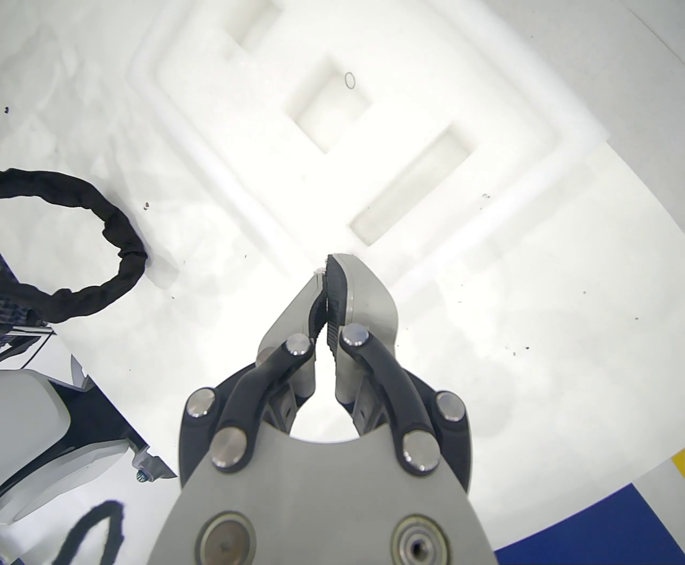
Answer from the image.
From the lens, point x=415, y=320 is about 22.4cm away.
The distance from the camera to point x=586, y=461 is 20.6cm.
Seen from the camera, point x=113, y=127 lies further off than point x=598, y=371 by about 7.7cm.
Point x=374, y=211 is at a depth of 18.8cm.
Looking through the camera, point x=578, y=151 is about 14.2cm away.
In camera coordinates, point x=326, y=167 has a depth of 18.9cm.
In the real scene, point x=586, y=461 and point x=374, y=211 are separated by 30.2cm, point to point.
